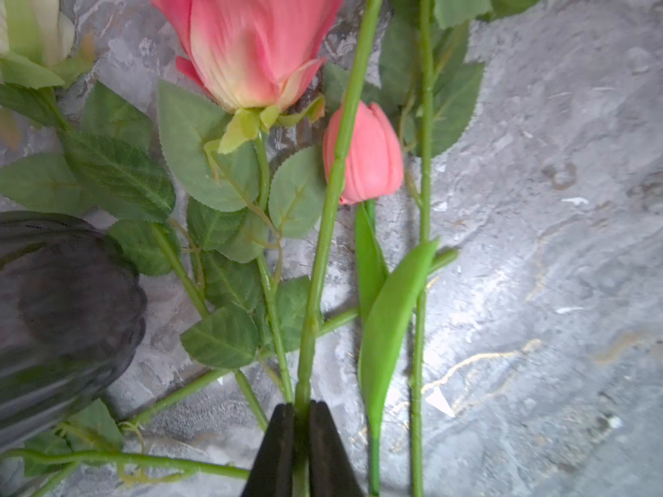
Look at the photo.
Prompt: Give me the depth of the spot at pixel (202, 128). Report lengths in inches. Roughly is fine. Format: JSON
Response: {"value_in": 5}

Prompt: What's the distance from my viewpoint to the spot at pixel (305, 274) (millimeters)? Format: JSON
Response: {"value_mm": 158}

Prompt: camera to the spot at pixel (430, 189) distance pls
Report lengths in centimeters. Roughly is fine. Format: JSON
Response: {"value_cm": 15}

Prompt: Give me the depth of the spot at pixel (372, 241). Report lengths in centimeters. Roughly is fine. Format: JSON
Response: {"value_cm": 14}

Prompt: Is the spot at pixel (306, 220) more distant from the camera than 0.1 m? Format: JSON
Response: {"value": true}

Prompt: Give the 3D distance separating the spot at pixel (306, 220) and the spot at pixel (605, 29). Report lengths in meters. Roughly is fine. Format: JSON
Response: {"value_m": 0.17}

